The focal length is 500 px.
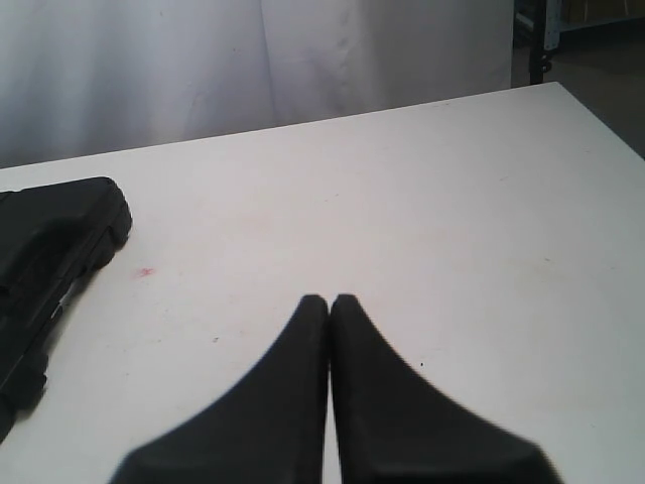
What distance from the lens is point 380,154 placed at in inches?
23.38

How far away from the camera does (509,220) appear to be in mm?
448

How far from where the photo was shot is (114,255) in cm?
50.0

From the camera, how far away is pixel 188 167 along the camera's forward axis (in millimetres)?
648

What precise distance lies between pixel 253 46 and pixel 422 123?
0.376 metres

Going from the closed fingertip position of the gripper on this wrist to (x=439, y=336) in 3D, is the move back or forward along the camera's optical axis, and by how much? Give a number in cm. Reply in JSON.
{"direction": "forward", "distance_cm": 23.0}

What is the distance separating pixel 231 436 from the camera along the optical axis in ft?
0.198

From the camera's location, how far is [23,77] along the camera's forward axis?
0.862 metres

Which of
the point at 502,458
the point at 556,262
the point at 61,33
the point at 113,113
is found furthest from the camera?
the point at 113,113

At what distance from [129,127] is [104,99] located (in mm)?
62

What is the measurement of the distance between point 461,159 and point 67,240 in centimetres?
40.8

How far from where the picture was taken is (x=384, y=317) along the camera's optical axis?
14.68 inches

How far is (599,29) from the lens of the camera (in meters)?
3.613

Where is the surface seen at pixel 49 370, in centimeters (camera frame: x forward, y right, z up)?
(38.2, -20.7, -11.4)

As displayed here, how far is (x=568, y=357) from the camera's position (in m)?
0.320

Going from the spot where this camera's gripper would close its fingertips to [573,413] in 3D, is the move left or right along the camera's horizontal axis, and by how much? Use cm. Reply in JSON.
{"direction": "right", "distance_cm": 14.3}

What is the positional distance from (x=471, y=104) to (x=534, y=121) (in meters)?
0.098

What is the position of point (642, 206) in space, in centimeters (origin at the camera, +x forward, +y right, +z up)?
(43.6, 27.9, 1.3)

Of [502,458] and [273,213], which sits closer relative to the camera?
[502,458]

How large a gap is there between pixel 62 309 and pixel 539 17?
35.91 inches

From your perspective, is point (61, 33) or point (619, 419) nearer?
point (619, 419)

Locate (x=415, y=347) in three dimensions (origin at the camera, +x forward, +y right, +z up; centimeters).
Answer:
(34.5, 6.5, -8.8)

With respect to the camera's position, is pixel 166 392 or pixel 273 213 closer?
pixel 166 392

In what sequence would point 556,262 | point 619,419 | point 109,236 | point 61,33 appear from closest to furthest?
point 619,419
point 556,262
point 109,236
point 61,33

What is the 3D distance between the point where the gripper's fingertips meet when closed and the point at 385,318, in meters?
0.259

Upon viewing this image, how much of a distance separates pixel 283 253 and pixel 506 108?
1.234ft

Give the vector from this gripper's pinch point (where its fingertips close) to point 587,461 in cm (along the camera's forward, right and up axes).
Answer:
(14.5, 13.9, -9.3)
